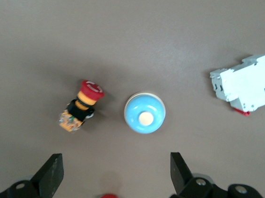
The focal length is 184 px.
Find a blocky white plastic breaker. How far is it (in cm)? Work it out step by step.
Location: (246, 84)
Endpoints: (239, 64), (257, 108)
Span in pixels = sqrt((257 - 239)^2 + (108 - 64)^2) = 48 px
Actual span ≈ 6.7 cm
Depth = focal length * actual span / span in pixels = 184 * 6.7 / 48 = 25.7 cm
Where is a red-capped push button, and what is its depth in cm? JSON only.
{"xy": [81, 105], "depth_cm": 26.9}
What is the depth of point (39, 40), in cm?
28.4
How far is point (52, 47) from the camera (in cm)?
28.5
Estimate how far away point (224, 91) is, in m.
0.25
